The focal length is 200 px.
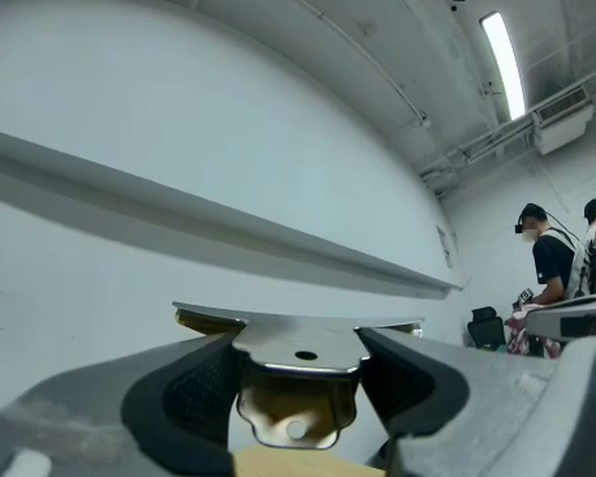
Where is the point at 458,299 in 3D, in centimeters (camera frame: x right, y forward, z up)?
(226.6, 228.9, -87.4)

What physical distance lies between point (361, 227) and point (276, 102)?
848 mm

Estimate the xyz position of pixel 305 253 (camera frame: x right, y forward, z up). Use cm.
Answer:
(3.5, 94.2, -7.3)

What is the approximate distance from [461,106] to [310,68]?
72.16 inches

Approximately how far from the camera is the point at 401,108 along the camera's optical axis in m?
1.679

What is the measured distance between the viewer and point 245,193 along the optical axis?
65.0 centimetres

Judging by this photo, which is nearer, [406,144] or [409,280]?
[409,280]

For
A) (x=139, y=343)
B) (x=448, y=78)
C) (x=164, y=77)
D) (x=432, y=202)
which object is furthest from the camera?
(x=432, y=202)

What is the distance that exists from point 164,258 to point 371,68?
6.642ft

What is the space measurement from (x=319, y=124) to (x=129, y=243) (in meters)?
1.212

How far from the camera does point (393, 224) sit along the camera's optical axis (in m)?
1.302

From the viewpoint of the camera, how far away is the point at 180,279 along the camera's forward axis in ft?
1.902

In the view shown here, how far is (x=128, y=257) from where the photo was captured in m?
0.497

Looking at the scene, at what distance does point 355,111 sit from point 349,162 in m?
1.011

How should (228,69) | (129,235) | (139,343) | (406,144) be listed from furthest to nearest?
(406,144), (228,69), (129,235), (139,343)

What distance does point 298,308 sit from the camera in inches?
32.17

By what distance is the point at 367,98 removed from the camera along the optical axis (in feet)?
5.333

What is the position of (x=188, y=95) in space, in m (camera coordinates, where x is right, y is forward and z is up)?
(-0.447, 0.622, 0.578)

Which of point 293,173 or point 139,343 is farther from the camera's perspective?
point 293,173

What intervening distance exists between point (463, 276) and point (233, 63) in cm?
349.1

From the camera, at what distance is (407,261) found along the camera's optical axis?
49.91 inches

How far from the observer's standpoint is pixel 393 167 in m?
1.811

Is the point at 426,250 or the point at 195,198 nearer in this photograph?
the point at 195,198
